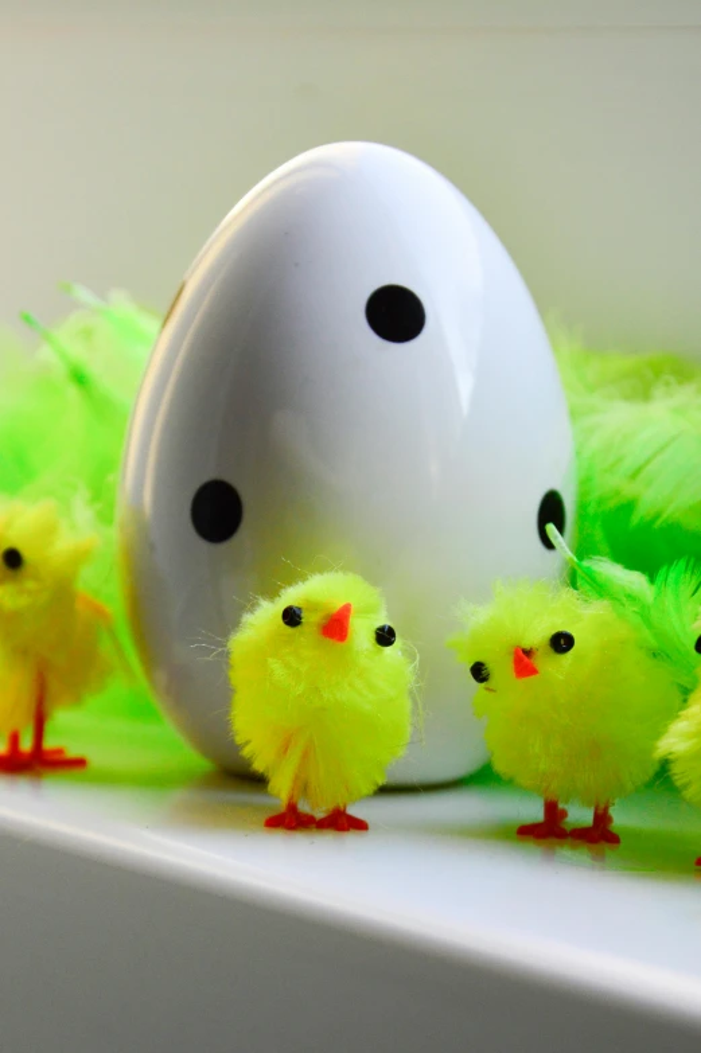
How wide should I open the fingers to get around the yellow chenille body at [319, 693]?
0.025 m.

Measured side to side, is the white ceramic egg larger than 0.15 m?
A: Yes
B: No
B

If I'm looking through this camera, how far away is the yellow chenille body at [319, 693]?
A: 0.138 m
B: 0.033 m
C: 0.067 m
D: 0.281 m
D

How wide does the chick's wire leg at [38, 737] measure?
A: 0.019 m
B: 0.009 m
C: 0.086 m
D: 0.040 m
B

What is the length of the white ceramic egg at its widest or tallest, whichever is longer?
A: 0.140 m
B: 0.096 m
B

